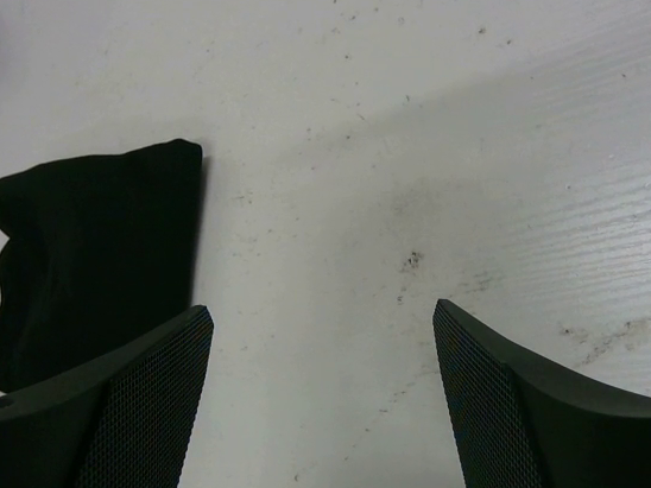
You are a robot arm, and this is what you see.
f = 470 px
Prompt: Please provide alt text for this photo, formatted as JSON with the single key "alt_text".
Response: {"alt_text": "Two dark, textured gripper fingers above a pale, marked surface, with a dark item lying at the left."}

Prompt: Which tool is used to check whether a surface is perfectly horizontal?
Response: A spirit level

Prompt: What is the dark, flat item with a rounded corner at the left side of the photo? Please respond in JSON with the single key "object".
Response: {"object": "a piece of dark material that looks like cloth"}

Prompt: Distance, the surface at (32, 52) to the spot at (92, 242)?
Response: 30.9 centimeters.

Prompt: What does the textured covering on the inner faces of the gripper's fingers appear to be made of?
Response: Rubber or a similar soft material

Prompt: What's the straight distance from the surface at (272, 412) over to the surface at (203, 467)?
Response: 5.7 centimeters.

